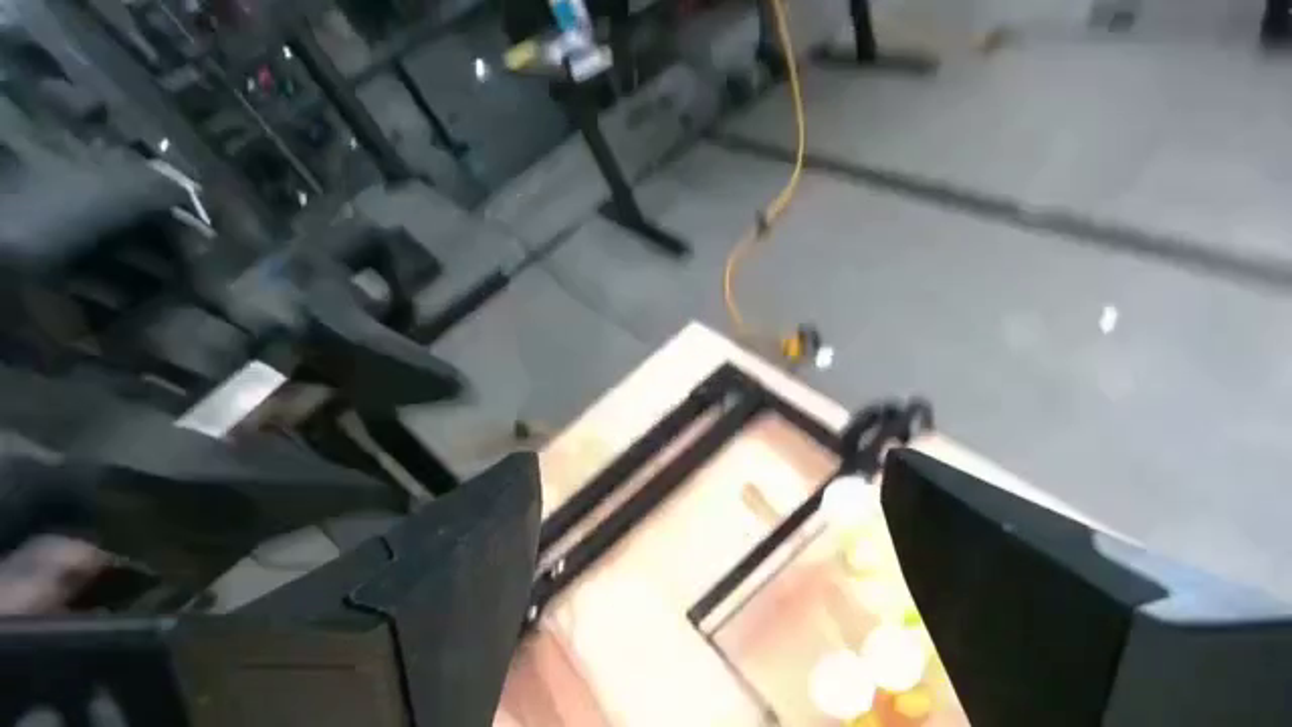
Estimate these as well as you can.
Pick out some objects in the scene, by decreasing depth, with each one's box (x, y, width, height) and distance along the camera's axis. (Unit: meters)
black metal frame: [814, 0, 125, 75], 2.976 m
black metal frame: [557, 81, 133, 177], 2.756 m
yellow extension cord: [723, 0, 82, 339], 2.509 m
white ball: [820, 475, 56, 52], 0.357 m
white ball: [810, 650, 66, 71], 0.295 m
white ball: [860, 624, 69, 69], 0.294 m

